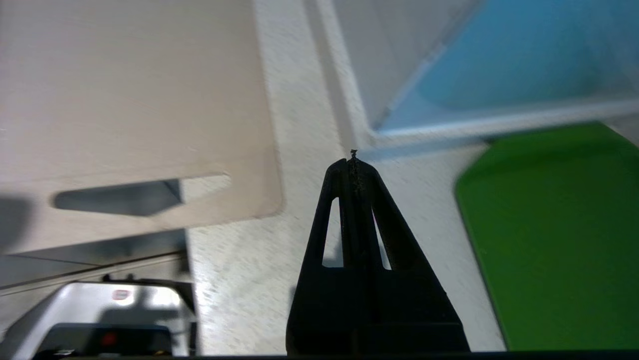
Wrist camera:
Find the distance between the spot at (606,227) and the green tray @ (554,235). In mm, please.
That's roughly 80 millimetres.
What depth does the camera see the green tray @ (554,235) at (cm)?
Maybe 38.6 centimetres.
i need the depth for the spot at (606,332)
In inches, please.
Somewhere near 14.1 inches.
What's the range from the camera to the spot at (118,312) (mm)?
818 millimetres, roughly.
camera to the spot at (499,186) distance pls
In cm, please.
39.2 centimetres.
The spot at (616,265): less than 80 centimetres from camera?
Yes.
